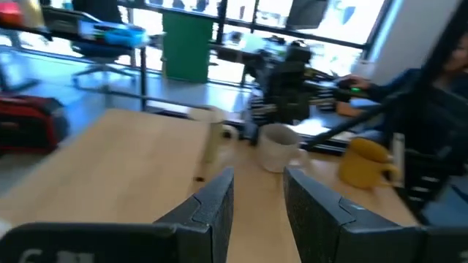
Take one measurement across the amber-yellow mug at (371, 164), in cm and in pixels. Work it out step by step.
Actual size ≈ 12.4 cm
Edge pixels: (363, 188), (379, 145)
Size in the image = √((379 - 363)² + (188 - 145)²) = 46 px
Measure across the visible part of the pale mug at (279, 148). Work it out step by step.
Actual size ≈ 10.4 cm
Edge pixels: (257, 148), (299, 148)
Size in the image = 299 - 257 = 42 px
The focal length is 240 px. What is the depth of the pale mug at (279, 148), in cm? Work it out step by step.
Distance from the camera = focal length × actual size / size in the image = 240 × 10.4 / 42 = 59.4 cm
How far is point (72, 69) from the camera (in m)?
3.137
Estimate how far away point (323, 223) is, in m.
0.067
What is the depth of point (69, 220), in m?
0.245
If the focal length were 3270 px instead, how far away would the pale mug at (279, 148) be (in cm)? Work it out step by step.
Distance from the camera = focal length × actual size / size in the image = 3270 × 10.4 / 42 = 809.7 cm
